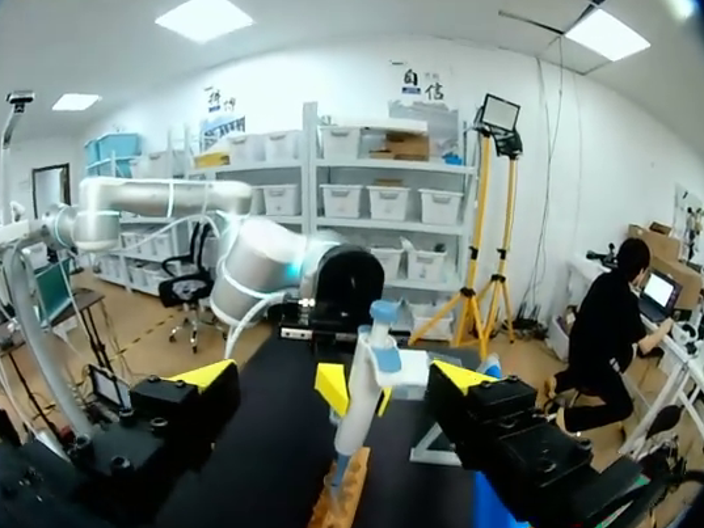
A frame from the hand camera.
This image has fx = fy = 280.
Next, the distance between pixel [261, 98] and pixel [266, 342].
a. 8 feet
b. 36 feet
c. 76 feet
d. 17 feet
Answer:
a.
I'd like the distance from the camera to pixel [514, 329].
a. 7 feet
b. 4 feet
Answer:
a.
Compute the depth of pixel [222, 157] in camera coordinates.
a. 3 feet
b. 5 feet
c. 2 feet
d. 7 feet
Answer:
d.
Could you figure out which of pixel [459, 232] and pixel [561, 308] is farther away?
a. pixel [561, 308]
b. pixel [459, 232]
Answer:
a.
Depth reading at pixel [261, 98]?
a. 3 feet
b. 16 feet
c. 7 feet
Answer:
c.
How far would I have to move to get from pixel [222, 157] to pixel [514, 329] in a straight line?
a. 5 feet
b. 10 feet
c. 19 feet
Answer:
b.
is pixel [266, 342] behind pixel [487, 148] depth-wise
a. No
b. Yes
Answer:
a.
